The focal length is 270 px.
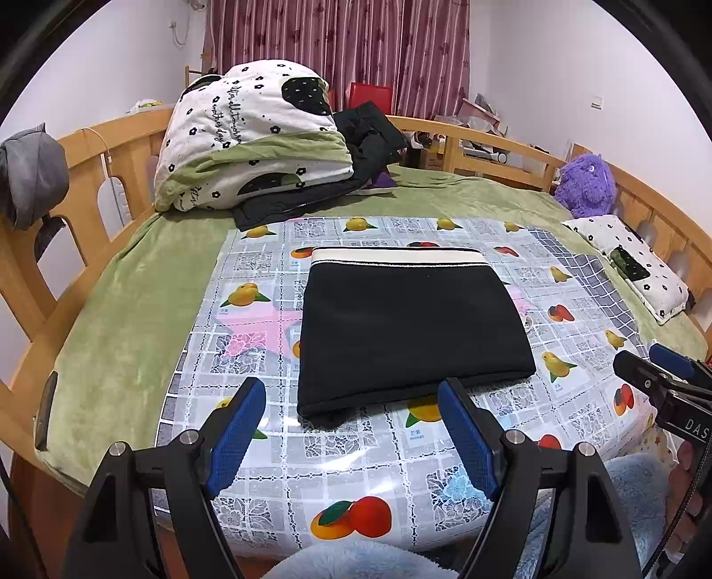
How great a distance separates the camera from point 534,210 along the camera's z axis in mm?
961

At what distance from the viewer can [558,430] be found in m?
0.272

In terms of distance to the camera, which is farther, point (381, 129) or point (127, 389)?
point (381, 129)

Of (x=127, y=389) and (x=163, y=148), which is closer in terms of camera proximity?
(x=127, y=389)

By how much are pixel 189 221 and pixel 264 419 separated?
0.684 m

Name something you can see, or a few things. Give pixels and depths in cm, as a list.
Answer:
- fruit-print plastic cloth (356,481): 24.2 cm
- rolled quilt (254,142): 58.8 cm

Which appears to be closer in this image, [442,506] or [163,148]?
[442,506]

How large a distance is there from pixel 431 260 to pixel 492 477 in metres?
0.414

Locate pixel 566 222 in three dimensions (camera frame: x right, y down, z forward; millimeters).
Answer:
(988, -400, 922)

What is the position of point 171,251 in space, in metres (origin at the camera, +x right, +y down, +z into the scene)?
(-0.449, -0.143, 0.564)

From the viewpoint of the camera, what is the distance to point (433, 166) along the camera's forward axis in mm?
1759

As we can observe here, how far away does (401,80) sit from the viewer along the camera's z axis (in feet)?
5.772

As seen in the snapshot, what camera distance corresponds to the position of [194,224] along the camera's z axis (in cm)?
67.2

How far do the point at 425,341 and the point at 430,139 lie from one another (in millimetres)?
1995

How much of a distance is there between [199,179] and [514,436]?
817 millimetres

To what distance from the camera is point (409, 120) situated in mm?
945

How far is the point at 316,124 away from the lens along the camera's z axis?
24.22 inches

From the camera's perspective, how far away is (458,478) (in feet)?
0.797
